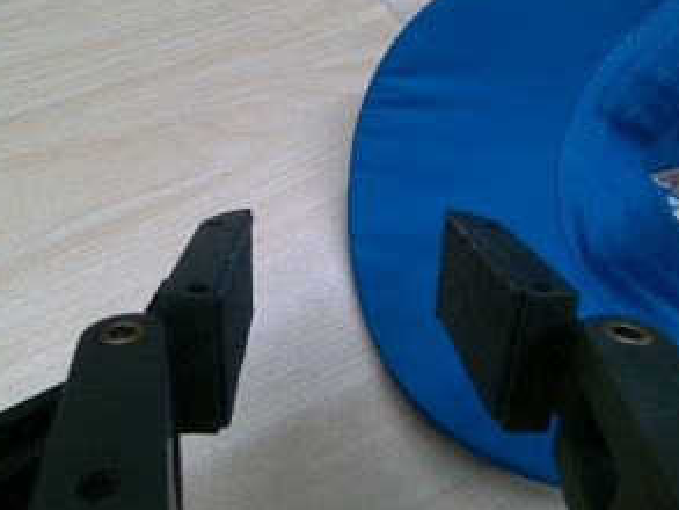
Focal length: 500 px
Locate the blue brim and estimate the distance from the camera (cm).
<427, 184>, 17.4 centimeters

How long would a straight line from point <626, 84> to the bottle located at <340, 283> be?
I don't see the bottle anywhere in the frame.

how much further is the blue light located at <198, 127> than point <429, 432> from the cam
There isn't a blue light in this view.

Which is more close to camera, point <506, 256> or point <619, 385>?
Point <619, 385>.

